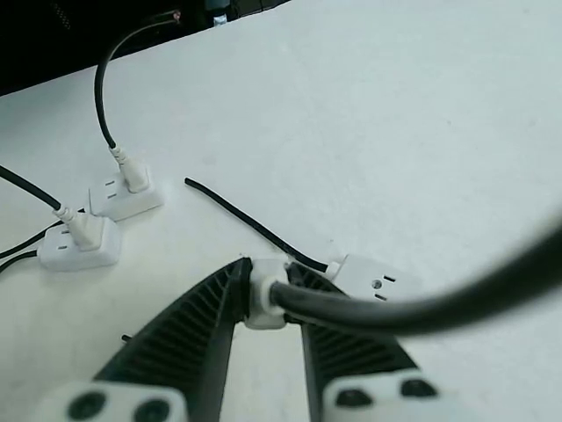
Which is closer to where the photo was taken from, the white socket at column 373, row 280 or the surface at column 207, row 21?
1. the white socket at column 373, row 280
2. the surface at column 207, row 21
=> 1
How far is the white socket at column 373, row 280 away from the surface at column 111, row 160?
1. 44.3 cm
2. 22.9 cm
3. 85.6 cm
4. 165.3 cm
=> 2
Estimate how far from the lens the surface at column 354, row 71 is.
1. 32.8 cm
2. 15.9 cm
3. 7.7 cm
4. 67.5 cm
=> 1
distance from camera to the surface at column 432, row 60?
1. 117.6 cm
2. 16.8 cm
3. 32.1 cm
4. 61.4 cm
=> 3
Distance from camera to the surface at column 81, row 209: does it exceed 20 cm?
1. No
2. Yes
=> 2
